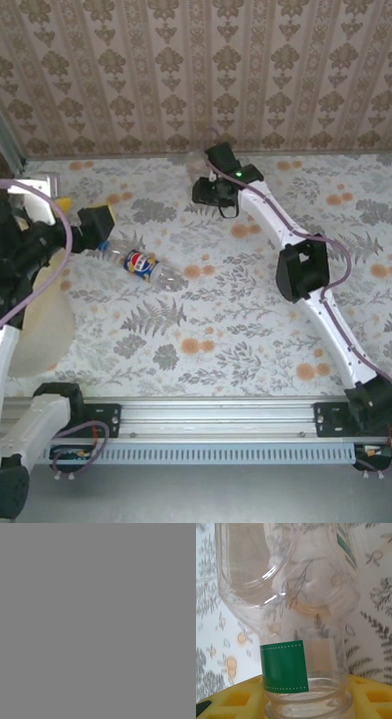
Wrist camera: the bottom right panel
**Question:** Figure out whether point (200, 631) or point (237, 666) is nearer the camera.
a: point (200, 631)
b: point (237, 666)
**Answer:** b

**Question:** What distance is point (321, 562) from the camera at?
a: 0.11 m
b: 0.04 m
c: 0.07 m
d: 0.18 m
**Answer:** a

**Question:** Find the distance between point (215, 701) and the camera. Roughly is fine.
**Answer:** 0.07 m

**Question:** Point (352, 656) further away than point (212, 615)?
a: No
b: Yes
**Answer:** a

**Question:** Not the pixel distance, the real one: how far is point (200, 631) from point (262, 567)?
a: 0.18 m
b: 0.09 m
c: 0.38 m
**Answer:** b

